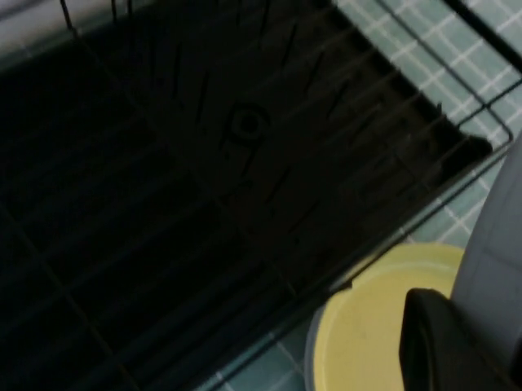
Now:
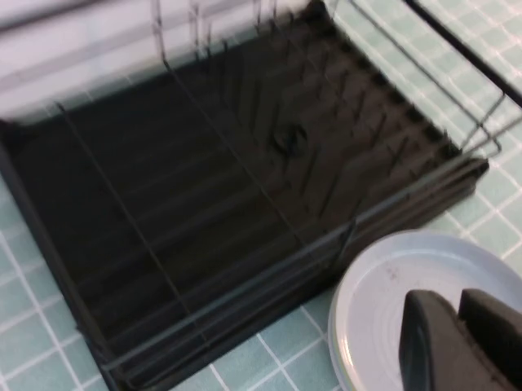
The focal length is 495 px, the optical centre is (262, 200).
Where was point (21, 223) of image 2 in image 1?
out of view
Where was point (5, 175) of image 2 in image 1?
out of view
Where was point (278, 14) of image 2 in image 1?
out of view
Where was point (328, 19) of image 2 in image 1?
out of view
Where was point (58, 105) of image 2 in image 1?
out of view
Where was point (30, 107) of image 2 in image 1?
out of view
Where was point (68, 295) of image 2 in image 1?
out of view
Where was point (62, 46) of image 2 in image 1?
out of view
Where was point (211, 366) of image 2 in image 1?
out of view
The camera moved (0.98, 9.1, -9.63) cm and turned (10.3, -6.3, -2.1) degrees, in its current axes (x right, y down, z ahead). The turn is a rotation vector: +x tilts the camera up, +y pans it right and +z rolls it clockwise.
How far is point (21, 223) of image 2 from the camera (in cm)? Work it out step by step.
In image 1: out of view, so can't triangulate
Depth ≈ 47.9 cm
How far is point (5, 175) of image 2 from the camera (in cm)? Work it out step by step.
In image 1: out of view, so can't triangulate
Depth ≈ 46.6 cm
